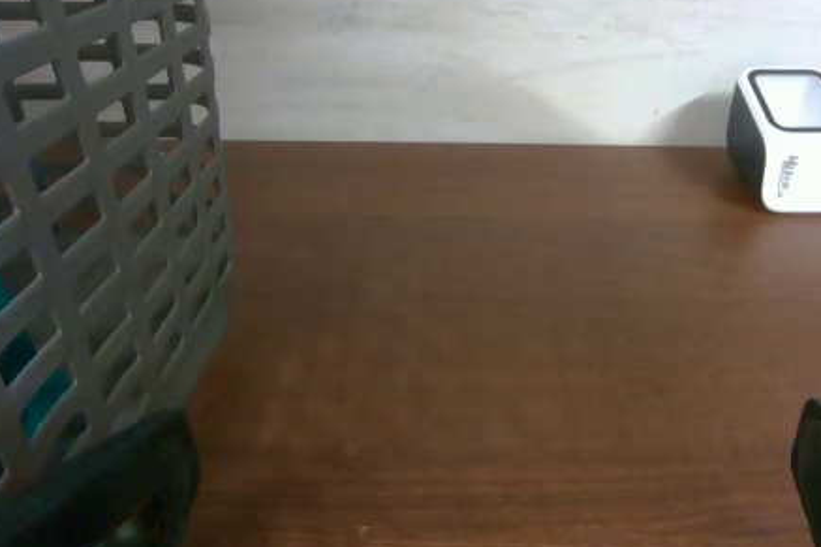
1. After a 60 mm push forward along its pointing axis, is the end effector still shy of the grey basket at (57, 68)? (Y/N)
Y
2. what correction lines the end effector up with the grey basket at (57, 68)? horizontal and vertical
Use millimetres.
The offset is 139 mm left and 32 mm up.
